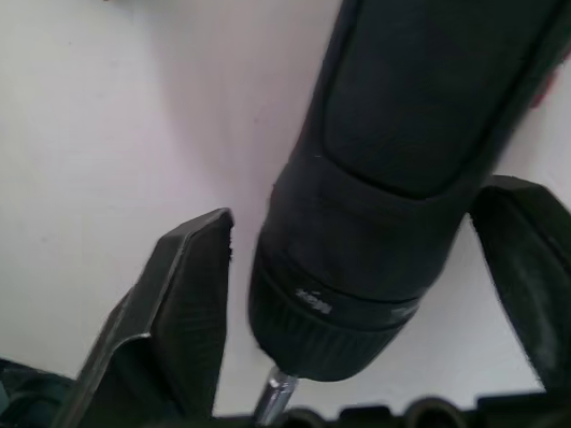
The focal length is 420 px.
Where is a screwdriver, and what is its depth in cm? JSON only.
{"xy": [461, 14], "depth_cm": 6.2}
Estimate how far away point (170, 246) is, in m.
0.080
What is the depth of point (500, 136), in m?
0.070
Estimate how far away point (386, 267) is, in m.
0.083
